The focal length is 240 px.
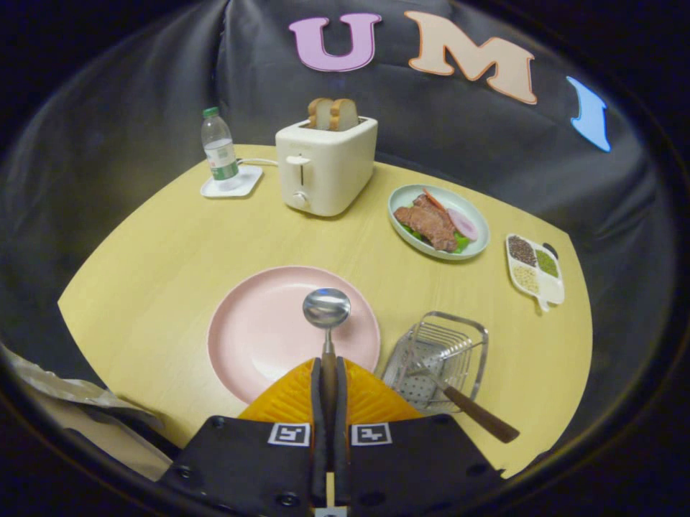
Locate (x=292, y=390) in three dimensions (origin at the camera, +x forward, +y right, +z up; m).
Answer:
(0.093, -0.024, -0.072)

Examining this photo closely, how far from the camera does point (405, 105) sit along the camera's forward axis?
1.628 feet

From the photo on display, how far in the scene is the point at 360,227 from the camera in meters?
0.413

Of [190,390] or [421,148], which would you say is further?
[421,148]

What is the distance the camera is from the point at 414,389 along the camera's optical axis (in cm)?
22.8

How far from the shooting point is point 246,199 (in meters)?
0.457

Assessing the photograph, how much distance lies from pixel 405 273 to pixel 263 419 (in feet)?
1.036

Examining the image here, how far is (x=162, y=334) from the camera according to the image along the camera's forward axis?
25.7cm

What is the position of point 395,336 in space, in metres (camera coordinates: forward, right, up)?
(0.289, 0.068, -0.116)

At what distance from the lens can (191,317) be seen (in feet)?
0.928

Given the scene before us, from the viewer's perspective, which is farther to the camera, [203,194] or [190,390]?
[203,194]

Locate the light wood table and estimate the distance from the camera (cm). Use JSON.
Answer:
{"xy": [169, 243], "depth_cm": 37.4}

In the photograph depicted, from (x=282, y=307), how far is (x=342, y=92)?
0.675m

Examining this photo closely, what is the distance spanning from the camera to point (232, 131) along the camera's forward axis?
73.9 cm

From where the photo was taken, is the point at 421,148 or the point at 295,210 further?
the point at 421,148

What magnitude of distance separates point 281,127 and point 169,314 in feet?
2.426

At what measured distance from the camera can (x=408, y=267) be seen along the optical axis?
361 millimetres

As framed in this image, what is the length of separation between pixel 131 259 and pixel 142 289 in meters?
0.112

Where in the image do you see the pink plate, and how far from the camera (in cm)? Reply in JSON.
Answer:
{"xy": [267, 330], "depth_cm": 27.5}
